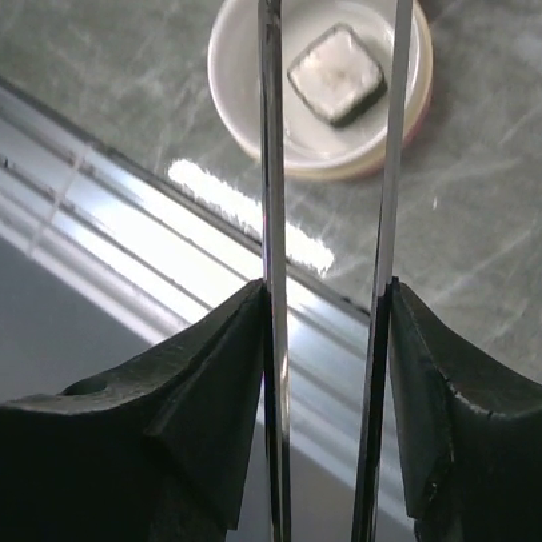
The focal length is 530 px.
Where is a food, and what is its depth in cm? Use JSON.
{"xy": [337, 75], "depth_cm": 27.2}
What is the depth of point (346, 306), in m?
0.314
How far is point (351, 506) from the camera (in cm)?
31.5
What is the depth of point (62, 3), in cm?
35.2
